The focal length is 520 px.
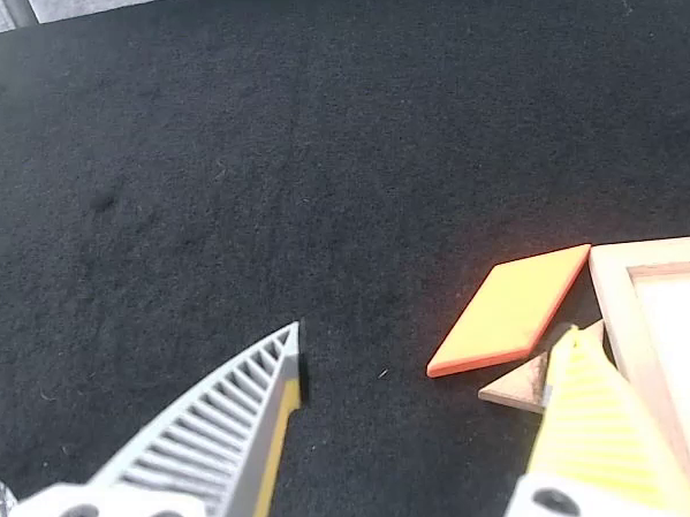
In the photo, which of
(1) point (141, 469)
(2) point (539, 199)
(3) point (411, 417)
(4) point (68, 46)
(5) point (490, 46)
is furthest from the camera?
(4) point (68, 46)

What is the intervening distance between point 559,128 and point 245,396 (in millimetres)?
190

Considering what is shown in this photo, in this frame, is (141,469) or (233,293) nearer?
(141,469)

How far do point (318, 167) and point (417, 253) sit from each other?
69 mm

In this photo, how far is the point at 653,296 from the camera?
17.7cm

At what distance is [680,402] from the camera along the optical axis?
15.9cm

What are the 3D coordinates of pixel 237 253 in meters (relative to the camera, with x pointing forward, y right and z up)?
(0.230, -0.047, 0.002)

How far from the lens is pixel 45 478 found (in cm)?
19.2

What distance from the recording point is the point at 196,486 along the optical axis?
0.078 m

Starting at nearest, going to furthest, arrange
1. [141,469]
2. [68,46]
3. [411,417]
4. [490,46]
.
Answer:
[141,469] → [411,417] → [490,46] → [68,46]

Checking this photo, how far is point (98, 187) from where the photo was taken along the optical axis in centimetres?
27.4

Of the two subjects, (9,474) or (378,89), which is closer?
(9,474)

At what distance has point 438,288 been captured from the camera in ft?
0.654

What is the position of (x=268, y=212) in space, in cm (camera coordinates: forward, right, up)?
(23.8, -3.5, 2.1)

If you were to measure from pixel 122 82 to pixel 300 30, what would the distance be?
11.6 centimetres

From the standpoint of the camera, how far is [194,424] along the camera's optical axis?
9.0 cm

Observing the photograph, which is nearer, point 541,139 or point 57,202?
point 541,139

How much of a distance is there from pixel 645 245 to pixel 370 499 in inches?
4.91

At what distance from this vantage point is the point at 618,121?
224mm

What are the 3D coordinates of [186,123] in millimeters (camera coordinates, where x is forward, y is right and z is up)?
(287, -88, 75)

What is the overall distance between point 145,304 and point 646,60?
24.8cm

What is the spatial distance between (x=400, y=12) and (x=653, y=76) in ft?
0.451

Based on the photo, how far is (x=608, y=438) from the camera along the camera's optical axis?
0.089m
